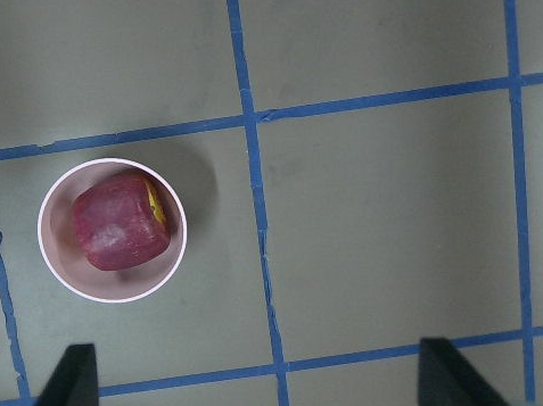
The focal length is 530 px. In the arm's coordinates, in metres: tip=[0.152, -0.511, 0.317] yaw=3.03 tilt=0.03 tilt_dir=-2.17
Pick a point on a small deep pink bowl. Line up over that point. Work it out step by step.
Small deep pink bowl: at (125, 286)
Going straight down, the gripper lands at: (226, 200)
Offset right in the image ≈ -0.087 m
Offset up in the image ≈ -0.063 m
Image right, in the arm's axes = (cos(yaw), sin(yaw)) = (cos(3.03), sin(3.03)) = (-0.994, 0.111)
Image up, in the arm's axes = (-sin(yaw), cos(yaw)) = (-0.111, -0.994)
Move = offset right × image right + offset up × image up = -0.087 × (-0.994, 0.111) + (-0.063) × (-0.111, -0.994) = (0.093, 0.053) m
Goal = tip + move = (0.152, -0.511) + (0.093, 0.053) = (0.245, -0.458) m
Distance to move = √(0.093² + 0.053²) = 0.107 m
Lined up before moving (within 0.02 m)? 0.107 ≥ 0.02, so no
